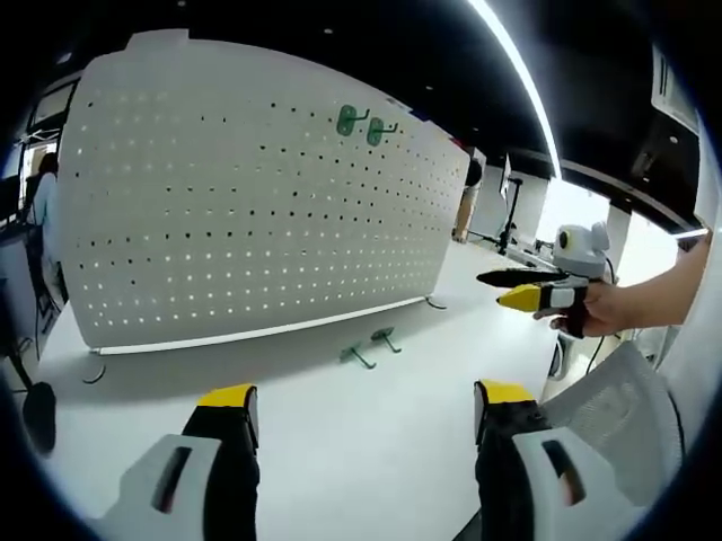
(1) Guess how far the upright white perforated pegboard panel at (248, 193) is from the lens. In cm, please.
Solution: Roughly 23.7 cm.
(2) In this picture, how far from the camera is point (560, 193) in cm?
Solution: Roughly 371.1 cm.
(3) Can you tell if point (274, 357) is closer to the camera than point (175, 234)?
Solution: Nope.
